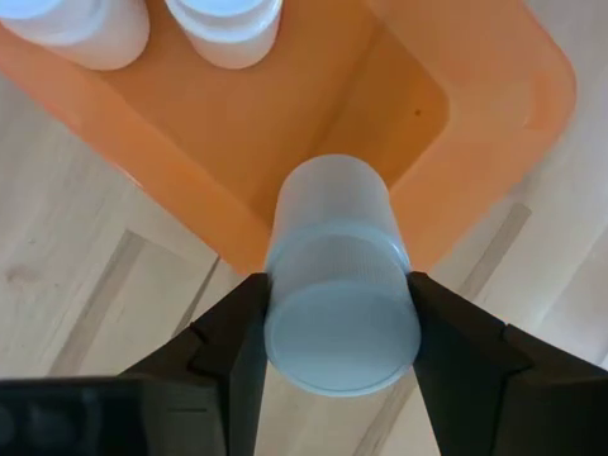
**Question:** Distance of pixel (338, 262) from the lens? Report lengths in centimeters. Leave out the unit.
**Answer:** 9.4

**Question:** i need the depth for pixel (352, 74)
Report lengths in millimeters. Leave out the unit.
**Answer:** 191

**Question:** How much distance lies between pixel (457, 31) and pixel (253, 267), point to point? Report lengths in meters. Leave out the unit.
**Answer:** 0.150

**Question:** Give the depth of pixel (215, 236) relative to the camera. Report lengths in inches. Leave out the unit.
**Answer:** 7.8

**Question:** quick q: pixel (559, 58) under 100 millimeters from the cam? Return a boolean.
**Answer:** False

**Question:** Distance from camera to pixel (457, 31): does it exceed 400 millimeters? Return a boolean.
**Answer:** False

